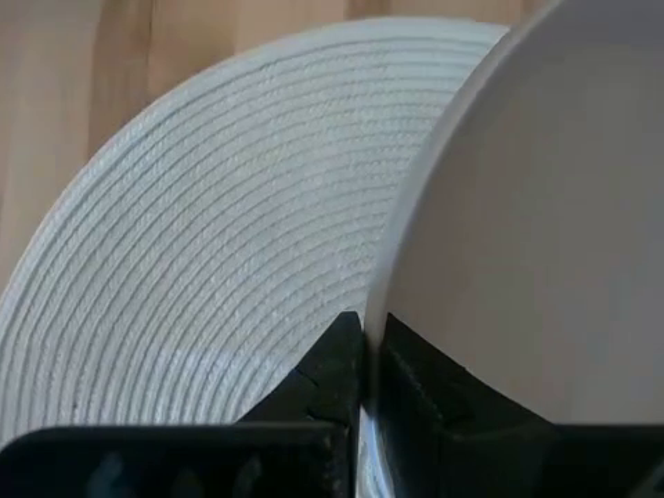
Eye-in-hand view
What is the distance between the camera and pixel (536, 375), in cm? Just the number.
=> 14.0
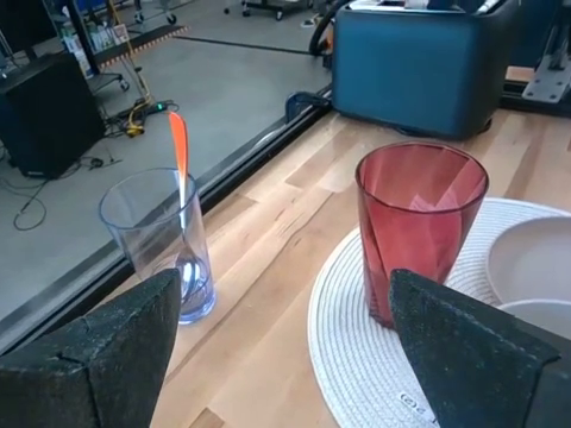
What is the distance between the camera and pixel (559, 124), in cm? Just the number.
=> 62.3
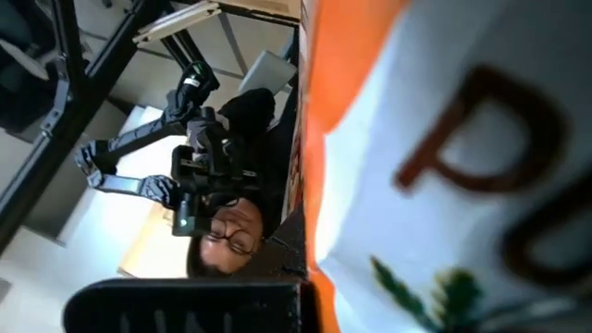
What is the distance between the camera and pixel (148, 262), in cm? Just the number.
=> 278.2
